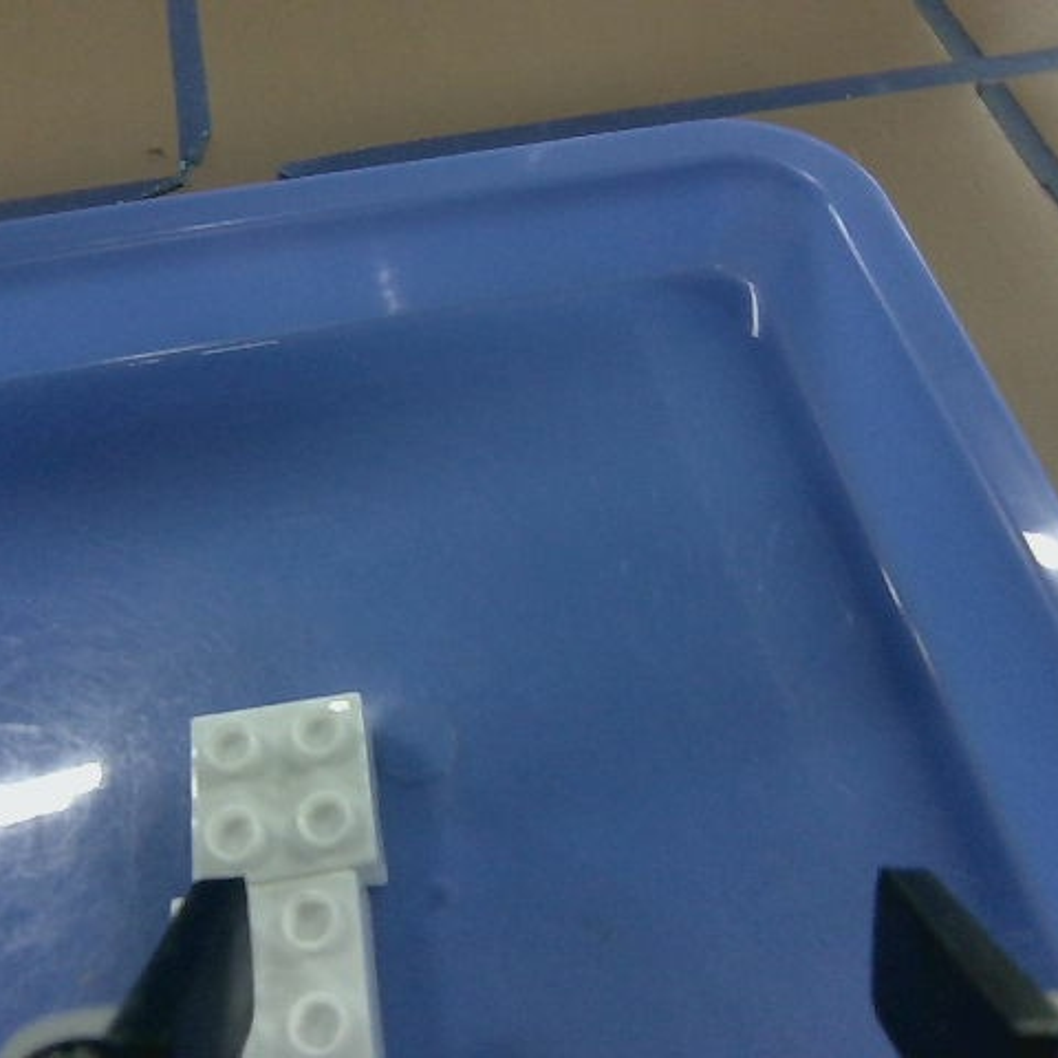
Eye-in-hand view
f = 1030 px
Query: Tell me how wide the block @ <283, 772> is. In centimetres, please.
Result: 3.3 centimetres
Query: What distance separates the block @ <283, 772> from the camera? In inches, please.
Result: 7.4 inches
